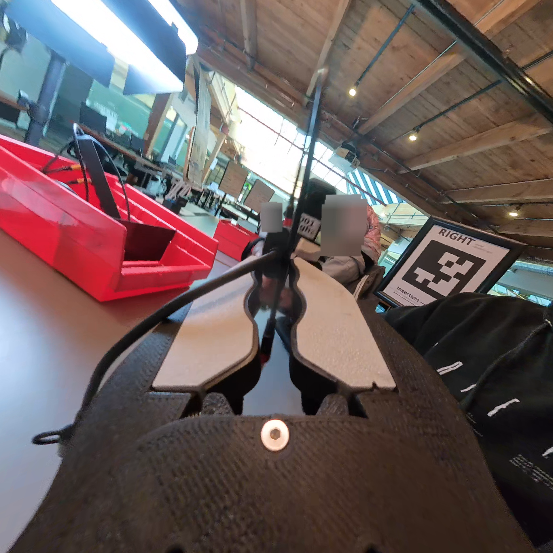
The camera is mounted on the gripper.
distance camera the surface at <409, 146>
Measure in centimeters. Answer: 437.2 cm
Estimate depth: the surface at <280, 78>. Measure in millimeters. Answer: 4550 mm
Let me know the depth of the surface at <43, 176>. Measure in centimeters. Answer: 26.8 cm
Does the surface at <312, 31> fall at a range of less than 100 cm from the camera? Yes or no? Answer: No
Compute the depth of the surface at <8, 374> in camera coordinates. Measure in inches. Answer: 6.6 in
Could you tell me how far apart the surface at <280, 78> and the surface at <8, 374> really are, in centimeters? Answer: 590.6 cm
